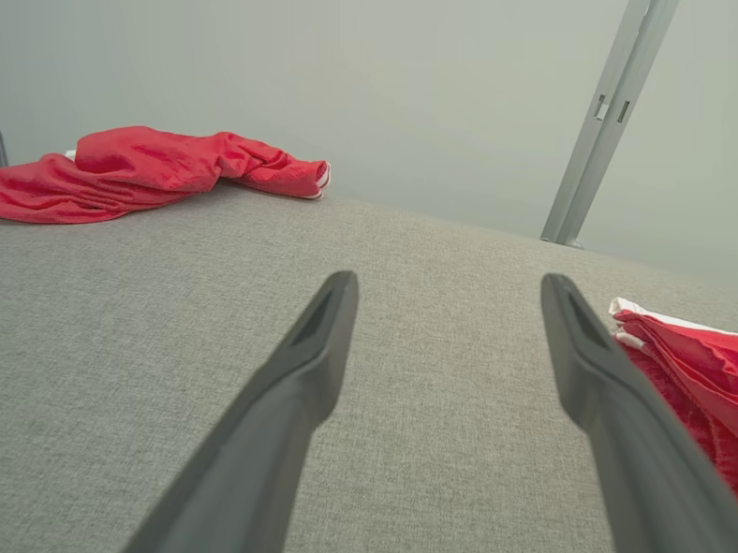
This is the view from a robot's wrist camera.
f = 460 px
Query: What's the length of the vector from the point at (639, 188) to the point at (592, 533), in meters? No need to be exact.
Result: 0.70
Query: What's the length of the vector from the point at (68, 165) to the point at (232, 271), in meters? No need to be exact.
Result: 0.17
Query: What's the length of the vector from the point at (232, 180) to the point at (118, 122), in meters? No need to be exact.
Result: 0.45
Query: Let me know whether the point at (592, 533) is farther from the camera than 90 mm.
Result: yes
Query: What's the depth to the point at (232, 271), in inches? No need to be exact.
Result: 13
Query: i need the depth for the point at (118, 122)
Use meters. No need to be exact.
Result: 0.80
